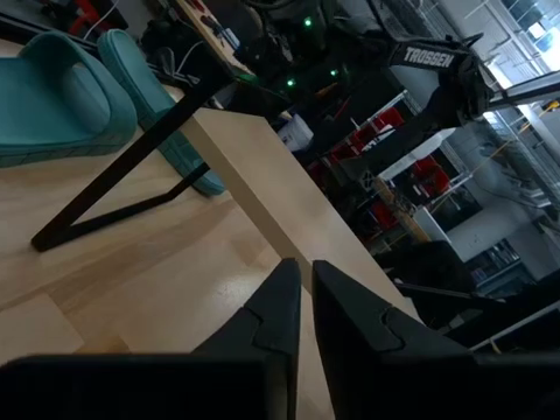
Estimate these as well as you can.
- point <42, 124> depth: 30.2 cm.
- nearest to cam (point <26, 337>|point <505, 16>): Point <26, 337>.
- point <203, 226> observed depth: 46.1 cm.
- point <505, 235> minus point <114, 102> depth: 378.1 cm.
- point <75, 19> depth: 260.7 cm.
